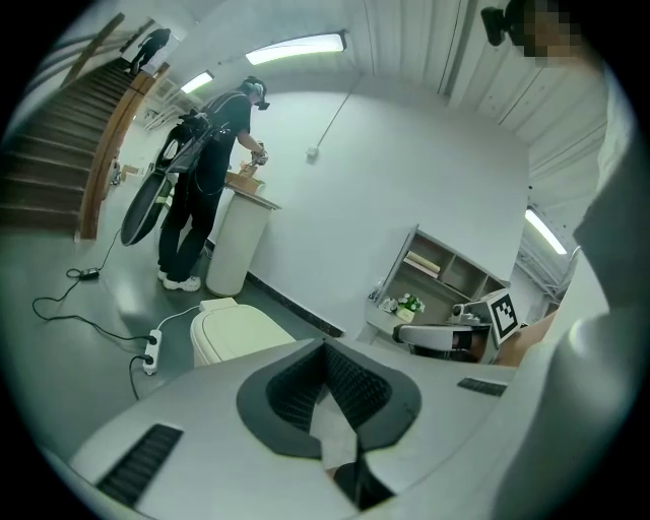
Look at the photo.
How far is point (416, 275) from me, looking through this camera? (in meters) In camera coordinates, point (416, 275) has a depth of 1.041 meters.
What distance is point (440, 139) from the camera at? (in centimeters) The distance between the lens and point (440, 139) is 98.3 centimeters.
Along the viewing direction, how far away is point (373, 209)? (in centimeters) The distance between the lens and point (373, 209) is 117.2 centimeters.
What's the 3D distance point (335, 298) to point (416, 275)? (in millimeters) The segment joining point (335, 298) and point (416, 275) has a length of 670 millimeters.
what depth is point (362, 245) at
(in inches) In this image, the depth of point (362, 245) is roughly 47.3 inches.
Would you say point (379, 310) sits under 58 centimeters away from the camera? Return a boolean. False
